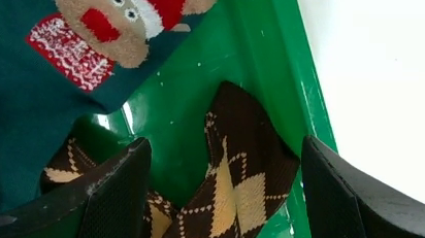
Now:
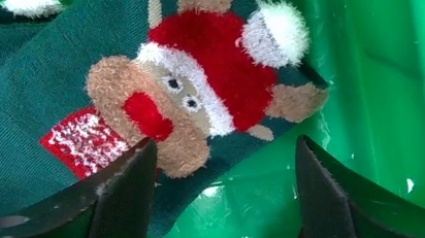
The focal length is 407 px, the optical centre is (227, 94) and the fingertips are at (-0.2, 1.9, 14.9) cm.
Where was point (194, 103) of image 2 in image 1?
[133, 14]
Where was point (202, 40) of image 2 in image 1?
out of view
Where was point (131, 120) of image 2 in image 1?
[88, 28]
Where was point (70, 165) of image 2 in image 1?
[46, 57]
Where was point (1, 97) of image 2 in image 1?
out of view
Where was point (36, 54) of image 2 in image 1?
out of view
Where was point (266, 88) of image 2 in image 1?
out of view
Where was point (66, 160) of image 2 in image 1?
[43, 53]
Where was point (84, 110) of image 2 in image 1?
[53, 15]
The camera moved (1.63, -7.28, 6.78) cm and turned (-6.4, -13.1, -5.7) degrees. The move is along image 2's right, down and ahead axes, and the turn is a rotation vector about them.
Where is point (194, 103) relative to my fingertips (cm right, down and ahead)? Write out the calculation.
Match in image 1: (133, 14)
Lens distortion: small
With the camera's turn undone = (133, 14) rotated by (6.4, 13.1, 5.7) degrees = (237, -37)
Shift in y = -37 - 103 = -140 px
Pixels from centre = -37 - 94 = -131 px
Depth = (focal length * move down - pixels from centre * move ahead) / shift = (407 * (-7.28) - (-131) * 6.78) / (-140) = (-2962.96 - (-888.18)) / (-140) = -2074.78 / (-140) = 14.8 cm
Right of the camera = (x - centre x) * depth / focal length = (194 - 227) * 14.8 / 407 = -1.2 cm
Down from the camera = (y - centre y) * depth / focal length = (103 - 94) * 14.8 / 407 = 0.3 cm
From the fingertips = (right, down, depth) - fingertips = (-1.2, 0.3, 14.8) - (-0.2, 1.9, 14.9) = (-1.0, -1.6, -0.1) cm
Would closing now pinch that exact spot? maybe
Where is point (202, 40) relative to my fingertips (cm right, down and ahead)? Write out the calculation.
Match in image 1: out of view, so can't triangulate
Depth ≈ 13.2 cm
Right of the camera = (x - centre x) * depth / focal length = (202 - 227) * 13.2 / 407 = -0.8 cm
Down from the camera = (y - centre y) * depth / focal length = (40 - 94) * 13.2 / 407 = -1.8 cm
From the fingertips = (right, down, depth) - fingertips = (-0.8, -1.8, 13.2) - (-0.2, 1.9, 14.9) = (-0.6, -3.7, -1.7) cm
Would closing now pinch that exact spot? no
